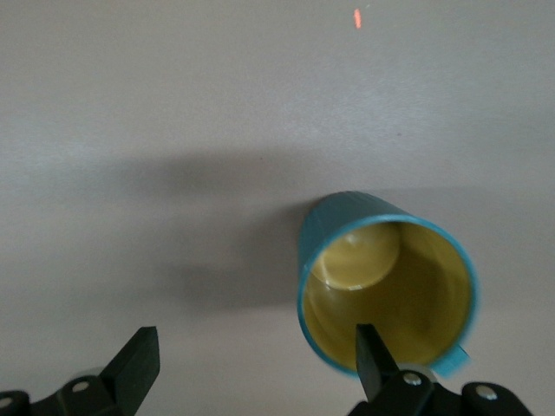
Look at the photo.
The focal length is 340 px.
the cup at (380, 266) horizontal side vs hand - Right.
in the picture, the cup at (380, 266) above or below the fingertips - Above.
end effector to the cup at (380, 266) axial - 7 cm.
